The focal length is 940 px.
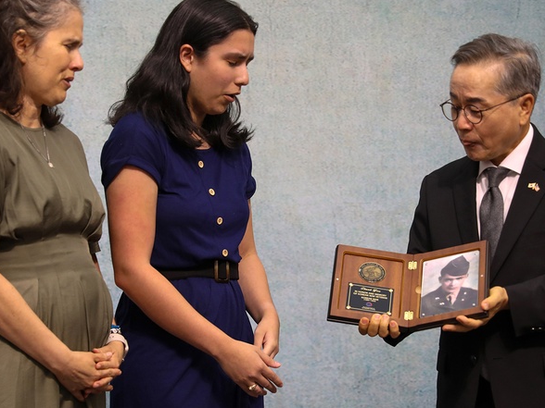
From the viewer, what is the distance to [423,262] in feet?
7.28

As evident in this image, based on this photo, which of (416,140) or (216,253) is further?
(416,140)

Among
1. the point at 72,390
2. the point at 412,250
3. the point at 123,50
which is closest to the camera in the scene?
the point at 72,390

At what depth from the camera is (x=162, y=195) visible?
2131 mm

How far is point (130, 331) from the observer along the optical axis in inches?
85.6

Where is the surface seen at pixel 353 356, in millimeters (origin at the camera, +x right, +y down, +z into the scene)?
(298, 562, 3417)

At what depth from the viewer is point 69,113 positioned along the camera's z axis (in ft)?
10.5

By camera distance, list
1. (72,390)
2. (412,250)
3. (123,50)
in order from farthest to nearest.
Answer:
(123,50) → (412,250) → (72,390)

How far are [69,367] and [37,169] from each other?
408 millimetres

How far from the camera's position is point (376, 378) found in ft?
11.3

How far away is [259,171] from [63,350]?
1557 mm

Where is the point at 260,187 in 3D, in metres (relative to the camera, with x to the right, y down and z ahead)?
(-0.04, -0.06, 3.34)

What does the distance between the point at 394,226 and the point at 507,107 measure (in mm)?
1273

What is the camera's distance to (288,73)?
11.0ft

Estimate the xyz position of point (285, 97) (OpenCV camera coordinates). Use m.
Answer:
(0.05, -0.38, 3.35)

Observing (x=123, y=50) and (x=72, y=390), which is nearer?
(x=72, y=390)

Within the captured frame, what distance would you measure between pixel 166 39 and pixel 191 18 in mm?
78

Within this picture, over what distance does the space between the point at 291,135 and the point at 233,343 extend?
4.61ft

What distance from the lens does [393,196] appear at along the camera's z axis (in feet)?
11.3

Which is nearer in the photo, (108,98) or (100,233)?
(100,233)

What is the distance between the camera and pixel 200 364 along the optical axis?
2.16 metres

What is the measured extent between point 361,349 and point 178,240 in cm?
148

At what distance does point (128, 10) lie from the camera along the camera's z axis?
10.6 feet
